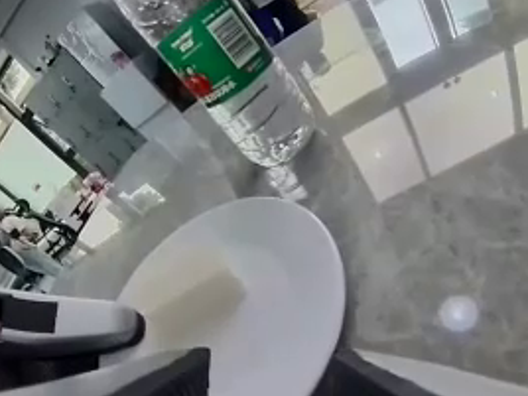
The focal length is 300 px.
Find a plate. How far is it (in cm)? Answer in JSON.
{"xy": [270, 353], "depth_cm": 11.7}
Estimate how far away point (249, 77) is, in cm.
17.8
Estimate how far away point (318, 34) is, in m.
0.41
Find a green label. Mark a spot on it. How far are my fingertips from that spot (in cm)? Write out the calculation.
Where the fingertips would meet: pixel (248, 345), depth ≈ 10.7 cm
Green label: pixel (217, 52), depth ≈ 16.5 cm
Forward = object depth - fingertip depth = 16.5 - 10.7 = 5.8 cm
Right of the fingertips ≈ -2.3 cm
Down from the fingertips ≈ -14.5 cm
Distance = sqrt(forward^2 + right^2 + down^2) = sqrt(5.8^2 + (-2.3)^2 + (-14.5)^2) = 15.8 cm
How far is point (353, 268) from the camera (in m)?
0.13
